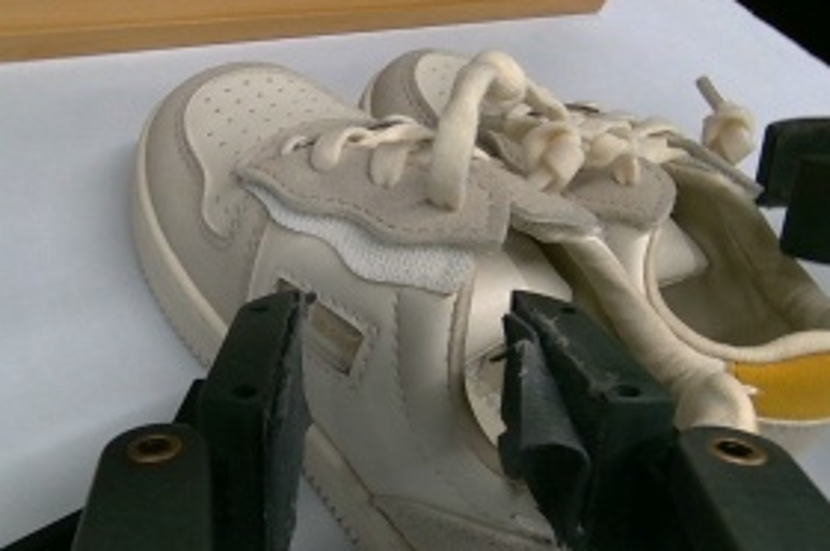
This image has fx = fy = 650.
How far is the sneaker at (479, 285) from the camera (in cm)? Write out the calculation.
True size: about 5.9 cm
Edge pixels: (316, 421), (576, 206)
Size in the image = sqrt((576 - 316)^2 + (421 - 206)^2) = 337 px
Depth = focal length * true size / size in the image = 650 * 5.9 / 337 = 11.4 cm
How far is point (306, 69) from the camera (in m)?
0.243
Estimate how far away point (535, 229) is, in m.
0.102
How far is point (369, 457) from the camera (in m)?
0.110
